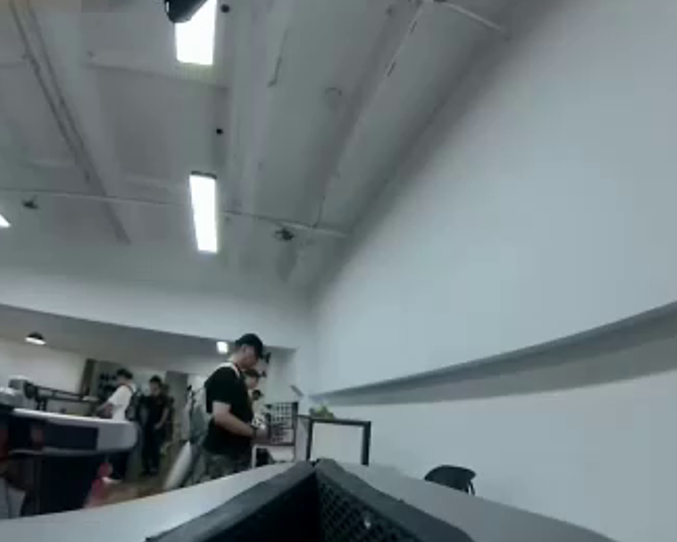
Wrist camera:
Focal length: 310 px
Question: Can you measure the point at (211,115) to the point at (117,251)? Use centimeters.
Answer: It's about 261.0 cm.

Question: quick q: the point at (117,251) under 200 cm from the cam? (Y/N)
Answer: N

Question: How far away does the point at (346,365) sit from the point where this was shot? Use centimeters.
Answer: The depth is 280.7 cm.

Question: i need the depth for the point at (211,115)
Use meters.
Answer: It's roughly 2.398 m from the lens.

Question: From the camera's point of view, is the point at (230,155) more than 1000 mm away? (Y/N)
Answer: Y

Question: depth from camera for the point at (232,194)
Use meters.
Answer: Looks like 3.036 m.

